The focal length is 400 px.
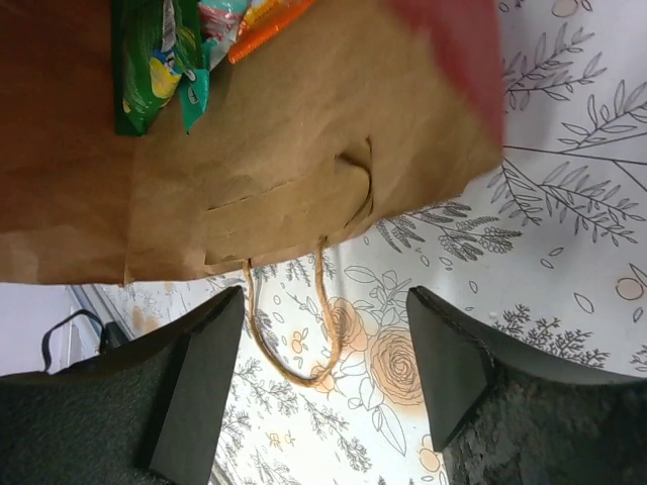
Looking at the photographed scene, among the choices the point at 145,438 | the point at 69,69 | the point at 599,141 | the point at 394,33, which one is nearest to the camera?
the point at 145,438

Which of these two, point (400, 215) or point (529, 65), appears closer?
point (529, 65)

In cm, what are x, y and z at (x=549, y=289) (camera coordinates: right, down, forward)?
(8.2, 1.6, 14.5)

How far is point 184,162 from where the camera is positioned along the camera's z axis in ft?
0.964

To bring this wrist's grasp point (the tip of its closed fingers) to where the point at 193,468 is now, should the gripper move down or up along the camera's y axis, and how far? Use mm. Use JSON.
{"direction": "down", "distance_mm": 35}

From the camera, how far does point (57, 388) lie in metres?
0.049

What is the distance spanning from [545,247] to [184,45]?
23.6 centimetres

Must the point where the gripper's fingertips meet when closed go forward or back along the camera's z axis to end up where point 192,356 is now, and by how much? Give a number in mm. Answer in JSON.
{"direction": "back", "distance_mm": 55}

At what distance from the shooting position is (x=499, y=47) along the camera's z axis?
15.3cm

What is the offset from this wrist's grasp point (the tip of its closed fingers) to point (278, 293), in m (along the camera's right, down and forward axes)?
(-0.030, 0.011, 0.104)

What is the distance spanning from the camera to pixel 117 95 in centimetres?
30.5

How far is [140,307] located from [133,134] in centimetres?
19.1

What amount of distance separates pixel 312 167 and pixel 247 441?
204 mm

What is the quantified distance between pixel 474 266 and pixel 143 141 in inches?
10.42

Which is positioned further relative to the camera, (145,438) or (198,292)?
(198,292)

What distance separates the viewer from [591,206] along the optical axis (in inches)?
5.31

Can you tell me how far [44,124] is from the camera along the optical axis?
0.258m

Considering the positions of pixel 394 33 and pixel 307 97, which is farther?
pixel 307 97

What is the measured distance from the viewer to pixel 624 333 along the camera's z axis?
0.130 m

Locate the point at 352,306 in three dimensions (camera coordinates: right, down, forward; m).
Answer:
(0.013, 0.032, 0.211)

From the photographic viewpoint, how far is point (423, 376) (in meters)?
0.128

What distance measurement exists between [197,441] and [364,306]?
120 mm

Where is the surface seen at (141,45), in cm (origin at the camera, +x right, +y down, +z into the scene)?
(-13.0, -14.0, 27.3)

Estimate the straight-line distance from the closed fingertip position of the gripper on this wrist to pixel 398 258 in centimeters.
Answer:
5.5

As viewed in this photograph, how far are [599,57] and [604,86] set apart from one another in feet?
0.033

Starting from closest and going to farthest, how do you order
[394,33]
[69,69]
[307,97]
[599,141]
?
[599,141] < [394,33] < [307,97] < [69,69]

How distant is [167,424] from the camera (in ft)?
0.264
